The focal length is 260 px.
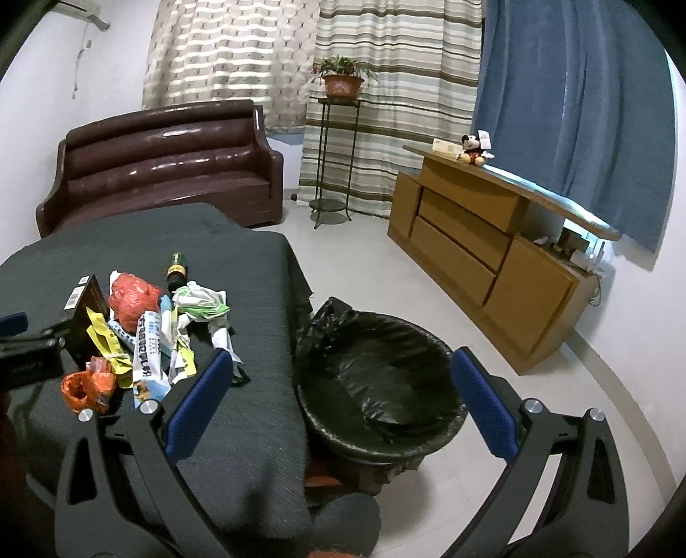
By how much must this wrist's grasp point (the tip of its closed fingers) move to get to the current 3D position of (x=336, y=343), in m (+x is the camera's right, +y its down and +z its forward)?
(-0.011, 0.057, 0.249)

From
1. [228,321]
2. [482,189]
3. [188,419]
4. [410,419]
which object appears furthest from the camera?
[482,189]

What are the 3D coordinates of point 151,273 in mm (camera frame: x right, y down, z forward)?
(-245, -8, 274)

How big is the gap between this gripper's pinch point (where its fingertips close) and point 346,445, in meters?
0.16

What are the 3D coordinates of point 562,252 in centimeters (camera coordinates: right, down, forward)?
(85.5, -10.5, 76.9)

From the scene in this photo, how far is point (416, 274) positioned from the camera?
1459mm

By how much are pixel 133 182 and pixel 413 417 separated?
82.75 inches

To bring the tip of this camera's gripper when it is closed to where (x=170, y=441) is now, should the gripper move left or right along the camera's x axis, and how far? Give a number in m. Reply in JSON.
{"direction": "left", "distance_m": 0.052}

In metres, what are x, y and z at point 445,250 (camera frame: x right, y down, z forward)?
(0.513, -0.142, 1.262)

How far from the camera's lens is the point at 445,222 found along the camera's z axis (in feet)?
4.04

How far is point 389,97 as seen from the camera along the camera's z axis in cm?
158.6

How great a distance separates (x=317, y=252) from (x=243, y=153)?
40.62 inches

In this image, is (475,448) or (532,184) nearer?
(475,448)

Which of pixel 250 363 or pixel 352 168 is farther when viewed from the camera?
pixel 352 168

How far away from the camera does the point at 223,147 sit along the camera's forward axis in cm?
175.1

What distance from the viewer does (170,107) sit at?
1385 millimetres

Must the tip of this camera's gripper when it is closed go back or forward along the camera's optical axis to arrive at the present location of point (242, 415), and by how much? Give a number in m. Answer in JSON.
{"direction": "forward", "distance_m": 0.025}

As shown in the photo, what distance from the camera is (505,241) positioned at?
88.6 cm

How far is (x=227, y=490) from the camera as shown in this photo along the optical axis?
4.20 inches

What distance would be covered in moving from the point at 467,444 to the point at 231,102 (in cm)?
248.8

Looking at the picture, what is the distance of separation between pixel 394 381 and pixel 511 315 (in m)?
0.77

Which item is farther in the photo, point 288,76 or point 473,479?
point 288,76

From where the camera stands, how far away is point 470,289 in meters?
1.12

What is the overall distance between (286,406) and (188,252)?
0.877 feet

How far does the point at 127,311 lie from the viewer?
174mm

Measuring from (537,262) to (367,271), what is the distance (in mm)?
888

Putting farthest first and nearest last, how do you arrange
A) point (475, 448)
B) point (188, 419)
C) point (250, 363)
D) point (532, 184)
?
point (532, 184), point (475, 448), point (250, 363), point (188, 419)
